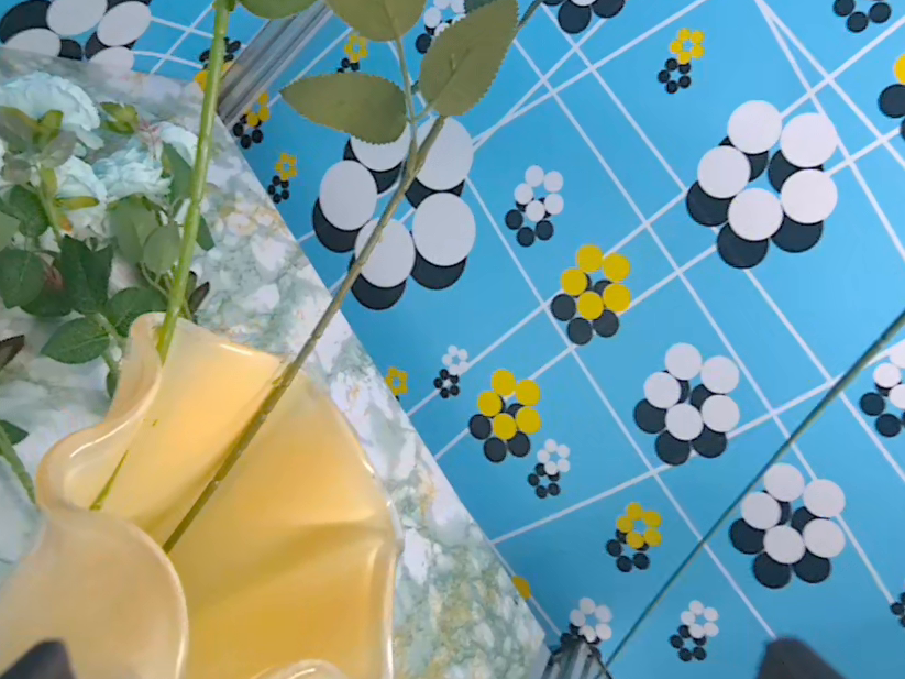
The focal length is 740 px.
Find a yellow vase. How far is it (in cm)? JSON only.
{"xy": [232, 627], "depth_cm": 30.0}
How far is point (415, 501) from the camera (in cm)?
74.9
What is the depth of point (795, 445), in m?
0.741
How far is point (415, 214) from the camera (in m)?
0.879
